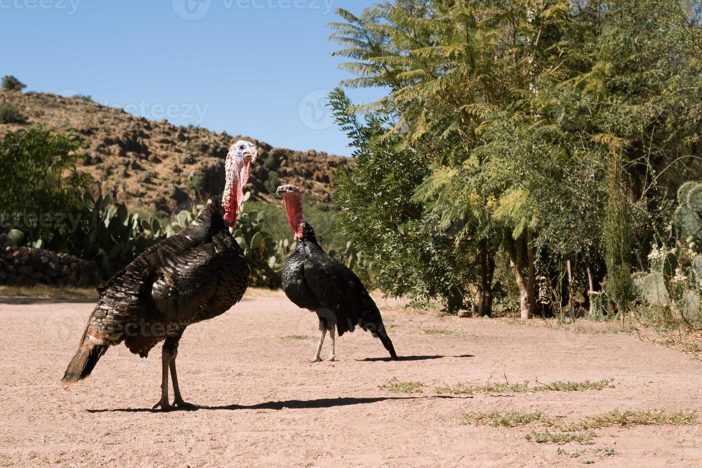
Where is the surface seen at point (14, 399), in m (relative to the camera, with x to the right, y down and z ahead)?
(-2.91, 1.43, 5.88)

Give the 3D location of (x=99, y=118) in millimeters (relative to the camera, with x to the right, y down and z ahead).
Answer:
(-19688, -9051, 53000)

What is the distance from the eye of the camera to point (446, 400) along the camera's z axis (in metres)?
5.74

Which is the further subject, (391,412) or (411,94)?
(411,94)

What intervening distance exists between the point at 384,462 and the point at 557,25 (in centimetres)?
1195

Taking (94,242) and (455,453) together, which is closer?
(455,453)

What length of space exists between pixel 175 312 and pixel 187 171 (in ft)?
146

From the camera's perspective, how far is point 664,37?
497 inches

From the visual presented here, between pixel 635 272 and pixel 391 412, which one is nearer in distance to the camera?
pixel 391 412

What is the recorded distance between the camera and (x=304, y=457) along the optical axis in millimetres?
4199

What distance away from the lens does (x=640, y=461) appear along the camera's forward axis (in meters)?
3.95

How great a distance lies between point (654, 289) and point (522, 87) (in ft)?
15.2

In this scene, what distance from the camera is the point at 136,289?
17.9 ft

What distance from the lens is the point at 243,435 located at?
4723 mm

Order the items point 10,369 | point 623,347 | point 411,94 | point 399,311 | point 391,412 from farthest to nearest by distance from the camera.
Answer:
point 399,311, point 411,94, point 623,347, point 10,369, point 391,412

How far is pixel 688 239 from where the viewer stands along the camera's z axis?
36.7 ft

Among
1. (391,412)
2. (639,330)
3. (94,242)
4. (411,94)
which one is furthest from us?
(94,242)

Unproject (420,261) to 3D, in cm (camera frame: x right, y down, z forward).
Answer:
(140, 56, 1371)

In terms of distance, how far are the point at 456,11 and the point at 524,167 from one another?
9.94 feet

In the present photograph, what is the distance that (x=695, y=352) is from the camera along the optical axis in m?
8.30

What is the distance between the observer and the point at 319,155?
207ft

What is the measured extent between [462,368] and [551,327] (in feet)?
14.1

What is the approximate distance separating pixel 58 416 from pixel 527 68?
35.8 feet
